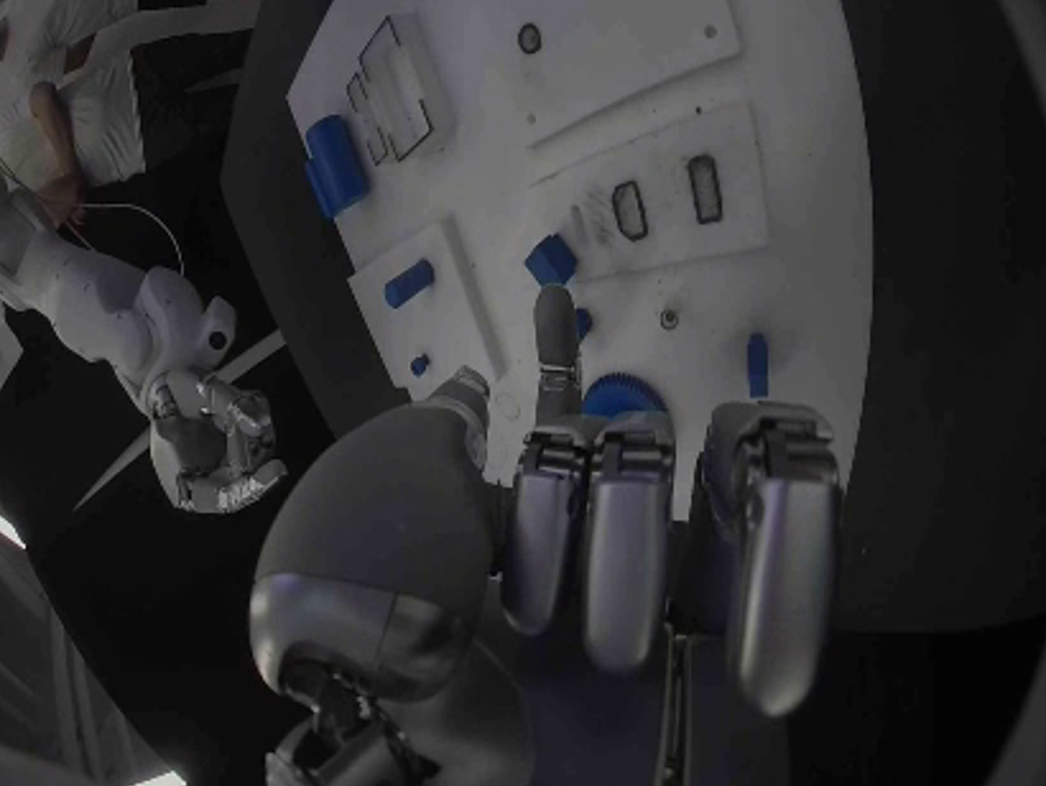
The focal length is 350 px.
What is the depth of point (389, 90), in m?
0.186
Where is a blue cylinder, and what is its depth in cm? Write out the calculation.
Location: (332, 169)
Edges: (316, 123), (347, 204)
Apparent size = √((347 - 316)² + (204 - 123)²) = 87 px
Real size ≈ 6.0 cm
Depth = focal length × real size / apparent size = 350 × 6.0 / 87 = 24.1 cm
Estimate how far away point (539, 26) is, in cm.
13.1
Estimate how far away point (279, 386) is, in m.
1.397
